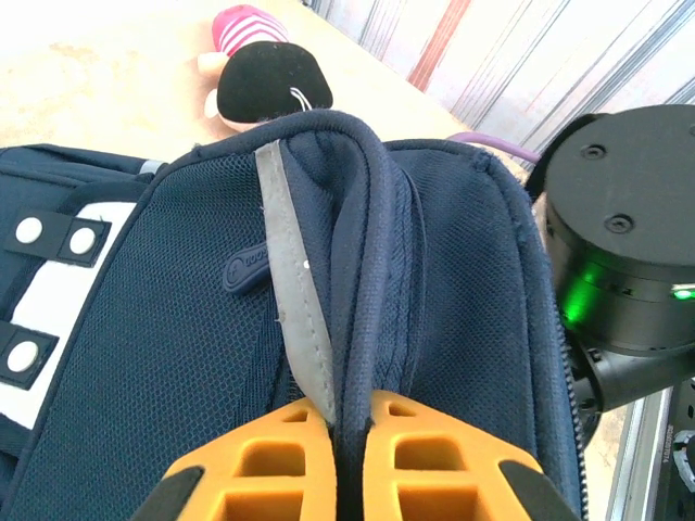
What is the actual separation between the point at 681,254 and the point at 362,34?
69.7 centimetres

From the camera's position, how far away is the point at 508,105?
0.624m

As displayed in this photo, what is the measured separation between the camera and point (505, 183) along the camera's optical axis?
0.110 metres

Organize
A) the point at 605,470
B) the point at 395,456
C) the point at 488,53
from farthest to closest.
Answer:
the point at 488,53, the point at 605,470, the point at 395,456

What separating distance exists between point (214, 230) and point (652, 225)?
0.121m

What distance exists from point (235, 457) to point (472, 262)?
71mm

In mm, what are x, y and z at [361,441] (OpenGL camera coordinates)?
(3, -31, -72)

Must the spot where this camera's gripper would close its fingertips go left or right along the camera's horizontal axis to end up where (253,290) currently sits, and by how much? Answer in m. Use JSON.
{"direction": "left", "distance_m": 0.029}

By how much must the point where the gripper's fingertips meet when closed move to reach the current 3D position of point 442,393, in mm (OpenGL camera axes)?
(21, 3, -7)

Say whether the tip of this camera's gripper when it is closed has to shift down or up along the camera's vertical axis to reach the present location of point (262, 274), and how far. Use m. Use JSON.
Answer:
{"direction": "up", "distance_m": 0.031}

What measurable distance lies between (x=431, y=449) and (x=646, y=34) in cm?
61.5

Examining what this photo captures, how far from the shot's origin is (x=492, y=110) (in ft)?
2.098

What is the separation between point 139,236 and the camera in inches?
5.97

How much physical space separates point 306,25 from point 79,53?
0.303 metres

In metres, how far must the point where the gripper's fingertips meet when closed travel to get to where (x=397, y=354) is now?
0.018

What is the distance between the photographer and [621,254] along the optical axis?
0.322 ft

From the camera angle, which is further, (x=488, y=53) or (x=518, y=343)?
(x=488, y=53)

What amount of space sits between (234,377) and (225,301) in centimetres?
2.3

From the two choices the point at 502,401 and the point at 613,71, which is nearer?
the point at 502,401

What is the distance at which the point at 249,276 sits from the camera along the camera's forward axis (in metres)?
0.125

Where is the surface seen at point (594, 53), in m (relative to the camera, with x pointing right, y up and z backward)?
(0.316, 0.260, -0.530)

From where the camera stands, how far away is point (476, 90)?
0.637 meters

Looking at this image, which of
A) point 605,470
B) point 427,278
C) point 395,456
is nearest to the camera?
point 395,456

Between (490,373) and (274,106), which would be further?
(274,106)

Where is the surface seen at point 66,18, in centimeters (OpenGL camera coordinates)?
(-29.5, 25.7, -44.8)

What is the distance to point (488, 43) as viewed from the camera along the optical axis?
1.944 feet

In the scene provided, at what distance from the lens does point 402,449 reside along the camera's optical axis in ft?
0.233
